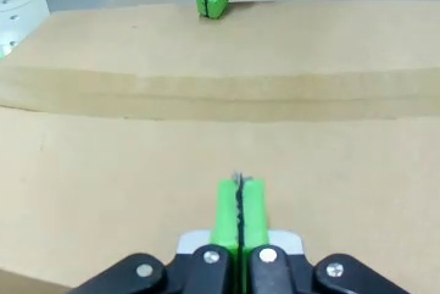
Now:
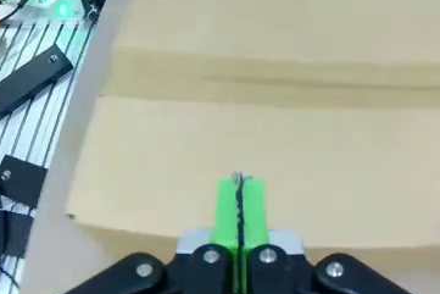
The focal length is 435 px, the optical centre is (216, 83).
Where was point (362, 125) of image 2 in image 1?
[270, 133]
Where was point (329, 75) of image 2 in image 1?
[235, 82]
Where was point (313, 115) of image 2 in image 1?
[199, 123]
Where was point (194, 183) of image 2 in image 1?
[11, 193]
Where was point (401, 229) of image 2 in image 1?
hidden
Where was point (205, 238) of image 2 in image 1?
on the gripper
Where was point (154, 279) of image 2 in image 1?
on the gripper
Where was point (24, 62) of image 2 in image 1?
out of view
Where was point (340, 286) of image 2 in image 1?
on the gripper
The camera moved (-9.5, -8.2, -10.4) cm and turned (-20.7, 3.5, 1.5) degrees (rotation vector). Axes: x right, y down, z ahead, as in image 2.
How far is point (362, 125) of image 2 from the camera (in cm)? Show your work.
Same point in image 1: (270, 133)
Lens distortion: too large to triangulate
Depth by eye ≈ 30.8 cm
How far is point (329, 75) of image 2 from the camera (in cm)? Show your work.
Same point in image 1: (235, 82)
Lens distortion: small
With the camera's turn undone = (235, 82) rotated by (20.7, -3.5, -1.5) degrees = (206, -83)
Disparity in y = -83 − 75 = -158 px
Pixels from centre = -83 − 83 = -166 px
Depth = (focal length × move down − pixels from centre × move ahead) / disparity = (435 × (-8.2) − (-166) × (-10.4)) / (-158) = (-3567 − 1726.4) / (-158) = -5293.4 / (-158) = 33.5 cm
